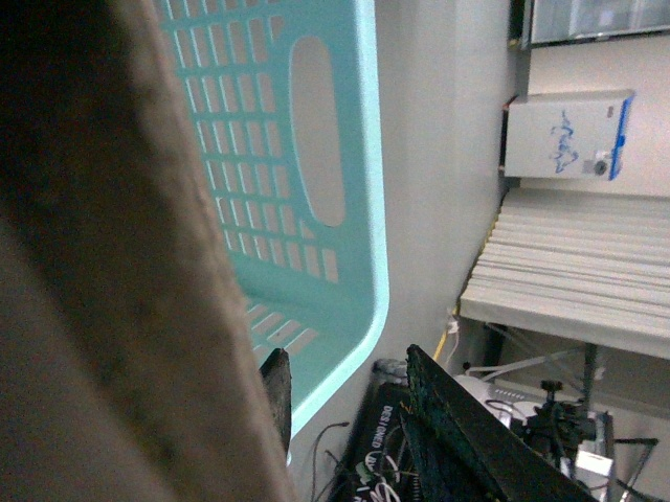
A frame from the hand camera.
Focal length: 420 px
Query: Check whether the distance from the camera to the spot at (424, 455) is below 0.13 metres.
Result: Yes
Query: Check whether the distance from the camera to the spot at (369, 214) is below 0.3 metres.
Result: Yes
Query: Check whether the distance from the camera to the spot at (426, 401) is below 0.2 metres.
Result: Yes
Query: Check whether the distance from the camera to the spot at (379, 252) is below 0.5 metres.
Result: Yes
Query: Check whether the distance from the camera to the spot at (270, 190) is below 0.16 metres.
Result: No
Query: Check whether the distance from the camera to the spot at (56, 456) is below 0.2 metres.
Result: Yes
